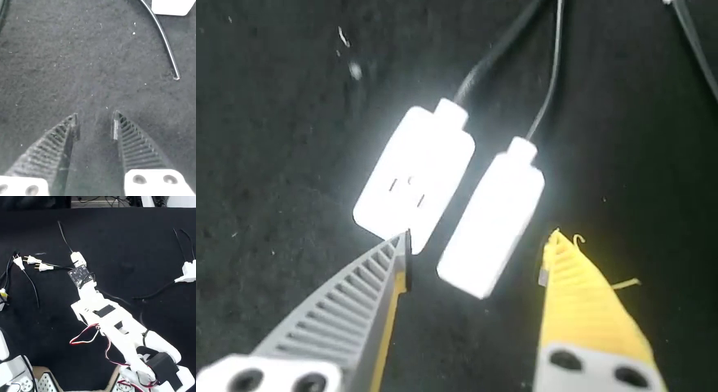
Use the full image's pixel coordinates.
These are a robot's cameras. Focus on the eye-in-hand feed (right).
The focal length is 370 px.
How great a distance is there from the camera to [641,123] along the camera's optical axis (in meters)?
0.14

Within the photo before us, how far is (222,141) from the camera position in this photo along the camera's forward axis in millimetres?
163

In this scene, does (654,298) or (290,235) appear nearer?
(654,298)

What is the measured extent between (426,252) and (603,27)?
0.354ft

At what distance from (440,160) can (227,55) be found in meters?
0.11

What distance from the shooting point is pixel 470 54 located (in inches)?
5.59

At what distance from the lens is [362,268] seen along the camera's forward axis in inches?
4.11

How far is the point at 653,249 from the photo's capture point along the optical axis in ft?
0.46

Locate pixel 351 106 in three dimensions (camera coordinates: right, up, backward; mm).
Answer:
(-40, 35, -154)

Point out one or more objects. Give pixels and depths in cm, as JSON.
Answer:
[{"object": "white block", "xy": [493, 221], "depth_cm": 12.9}, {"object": "outlet socket", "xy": [412, 184], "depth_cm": 13.1}]

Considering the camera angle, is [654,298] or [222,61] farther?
[222,61]

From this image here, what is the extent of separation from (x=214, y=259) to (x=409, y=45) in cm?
12.6

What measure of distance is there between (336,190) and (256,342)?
0.253 feet

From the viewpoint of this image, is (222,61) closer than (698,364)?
No

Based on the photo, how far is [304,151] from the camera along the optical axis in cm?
15.8

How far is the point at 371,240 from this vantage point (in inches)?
6.16

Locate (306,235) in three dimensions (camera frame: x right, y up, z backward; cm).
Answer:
(-6.1, -1.9, -15.9)

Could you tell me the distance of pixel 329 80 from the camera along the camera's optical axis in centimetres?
15.5
